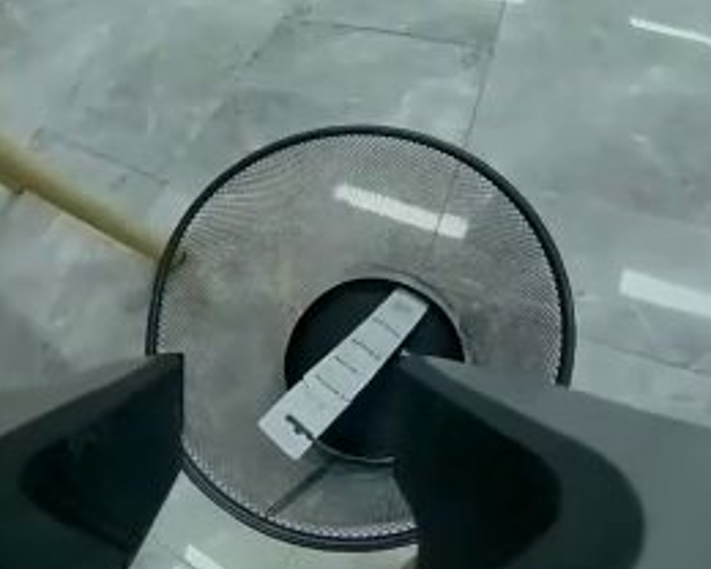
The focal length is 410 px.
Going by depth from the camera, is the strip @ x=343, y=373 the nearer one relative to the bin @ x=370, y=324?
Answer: Yes
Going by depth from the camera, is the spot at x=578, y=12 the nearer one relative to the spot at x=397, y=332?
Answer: No
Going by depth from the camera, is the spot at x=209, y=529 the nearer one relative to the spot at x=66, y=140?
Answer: Yes
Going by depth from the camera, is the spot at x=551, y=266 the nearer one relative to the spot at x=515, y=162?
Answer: Yes
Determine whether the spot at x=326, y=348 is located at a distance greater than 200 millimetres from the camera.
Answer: Yes
